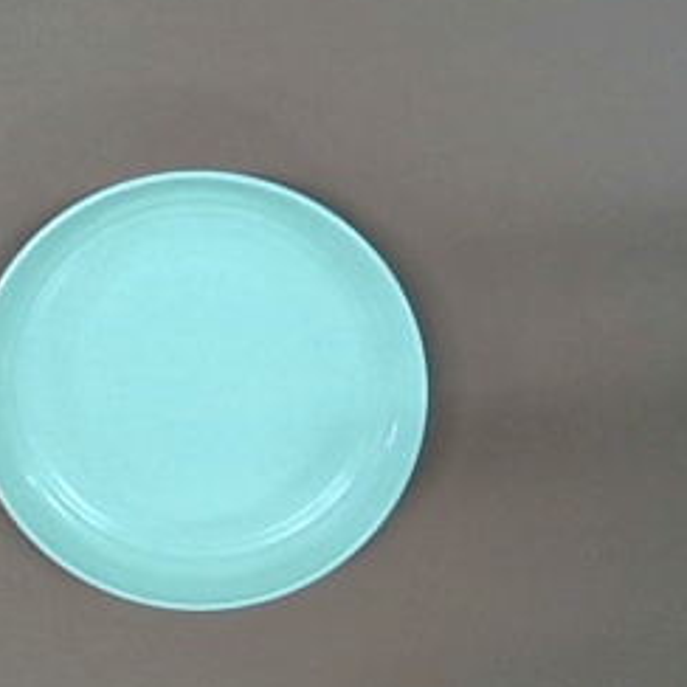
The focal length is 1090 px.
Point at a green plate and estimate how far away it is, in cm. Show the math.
Position in the image: (198, 389)
Endpoints: (199, 173), (199, 609)
Size in pixels = 609 − 173 = 436 px
Real size ≈ 19.9 cm
Distance = focal length × real size ÷ size in pixels = 1090 × 19.9 ÷ 436 = 49.8 cm
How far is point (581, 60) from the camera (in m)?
0.460
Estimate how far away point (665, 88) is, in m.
0.463
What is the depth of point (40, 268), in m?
0.467
